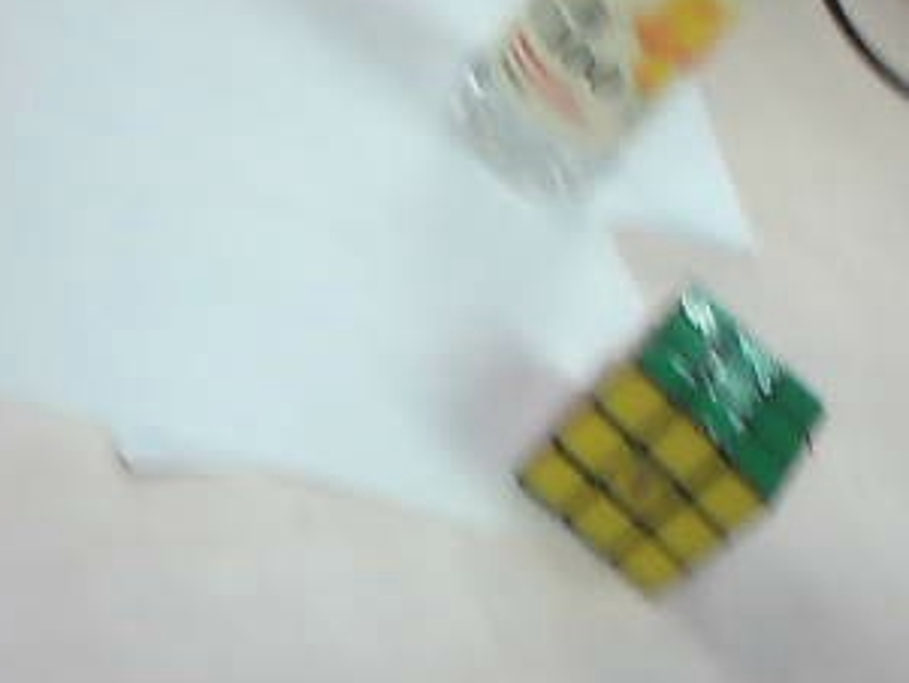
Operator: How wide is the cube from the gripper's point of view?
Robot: Looks like 0.078 meters.
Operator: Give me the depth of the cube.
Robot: About 0.369 meters.
